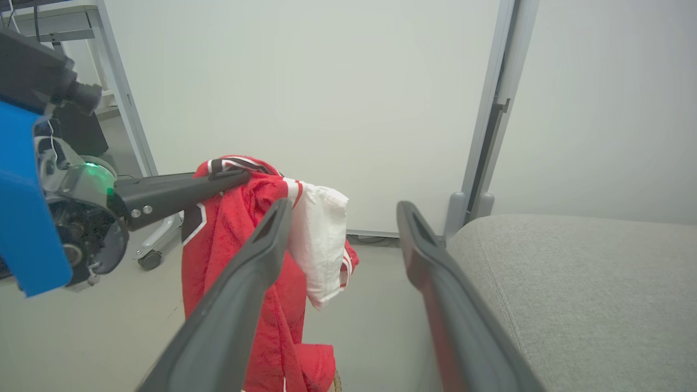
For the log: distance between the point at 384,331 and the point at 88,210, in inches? It comes to 25.6 in.
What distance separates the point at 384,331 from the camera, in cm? I'd estimate 64.2 cm.
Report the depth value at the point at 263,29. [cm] Depth: 61.9 cm.
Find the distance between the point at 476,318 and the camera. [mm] 61 mm or so.
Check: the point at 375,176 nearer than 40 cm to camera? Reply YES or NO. NO.
